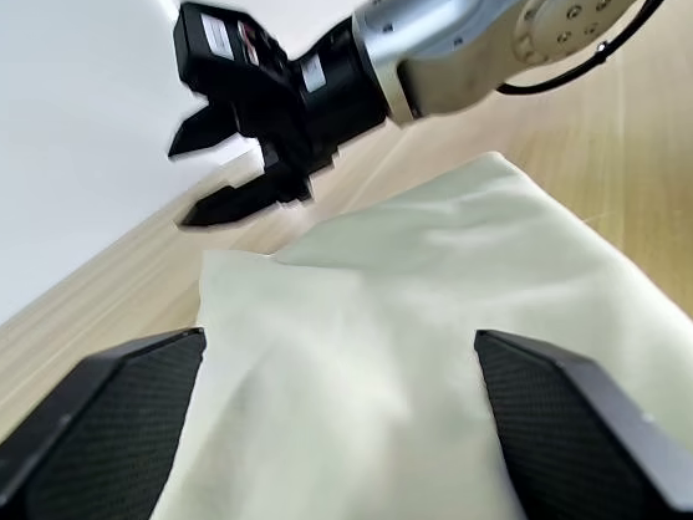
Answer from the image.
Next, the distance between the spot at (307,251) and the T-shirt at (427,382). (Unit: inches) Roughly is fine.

6 in

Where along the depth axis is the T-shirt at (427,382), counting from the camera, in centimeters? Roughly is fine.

12 cm

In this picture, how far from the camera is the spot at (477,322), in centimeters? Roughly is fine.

14 cm

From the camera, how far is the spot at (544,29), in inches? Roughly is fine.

8 in

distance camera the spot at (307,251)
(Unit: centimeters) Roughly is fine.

27 cm

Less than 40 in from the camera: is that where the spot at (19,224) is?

Yes

